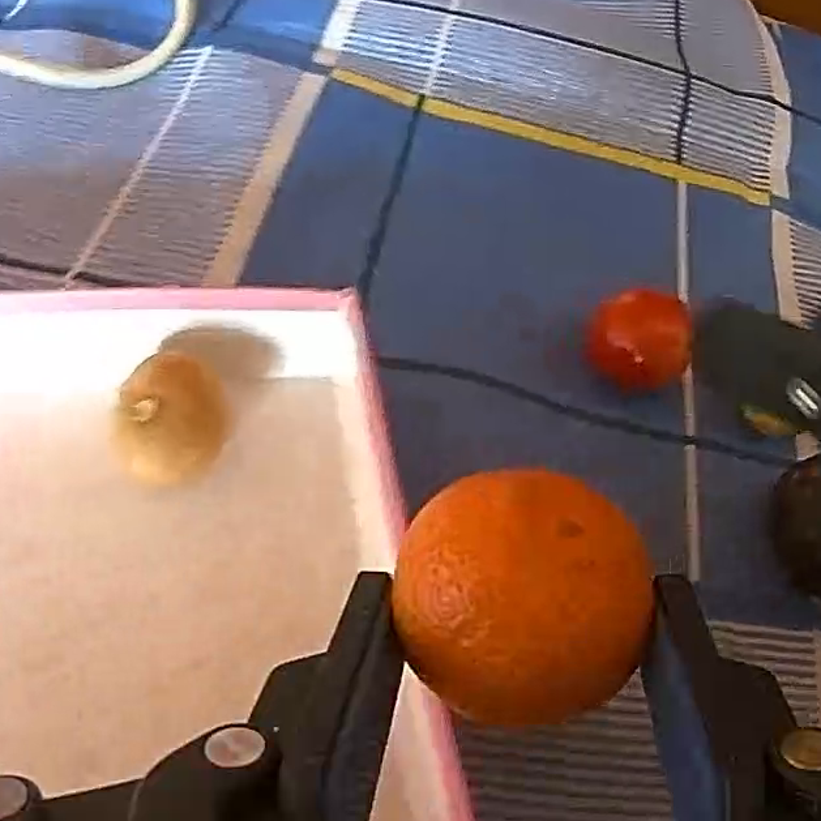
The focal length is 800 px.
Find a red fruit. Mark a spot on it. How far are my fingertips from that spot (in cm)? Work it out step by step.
Where the fingertips would meet: pixel (516, 592), depth: about 13.1 cm
Red fruit: pixel (637, 342), depth: about 20.8 cm
Ahead = object depth - fingertip depth = 20.8 - 13.1 = 7.7 cm
Right of the fingertips: about 3.1 cm
Down from the fingertips: about -4.5 cm
Distance = sqrt(ahead^2 + right^2 + down^2) = sqrt(7.7^2 + 3.1^2 + (-4.5)^2) = 9.4 cm
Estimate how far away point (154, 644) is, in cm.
14.3
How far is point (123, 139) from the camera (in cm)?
21.8
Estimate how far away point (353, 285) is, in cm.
21.2
